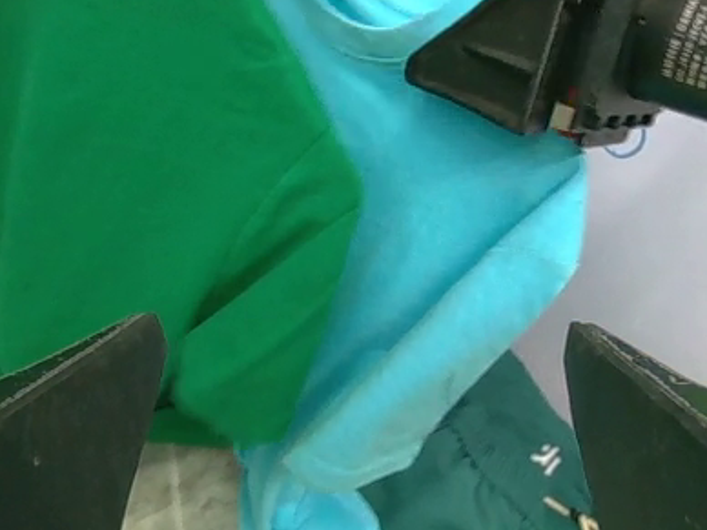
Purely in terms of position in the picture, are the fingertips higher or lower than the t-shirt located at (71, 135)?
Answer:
lower
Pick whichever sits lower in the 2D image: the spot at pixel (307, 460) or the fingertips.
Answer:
the spot at pixel (307, 460)
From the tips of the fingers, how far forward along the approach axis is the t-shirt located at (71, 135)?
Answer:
17.7 cm
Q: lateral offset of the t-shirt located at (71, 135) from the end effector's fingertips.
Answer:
15.0 cm left
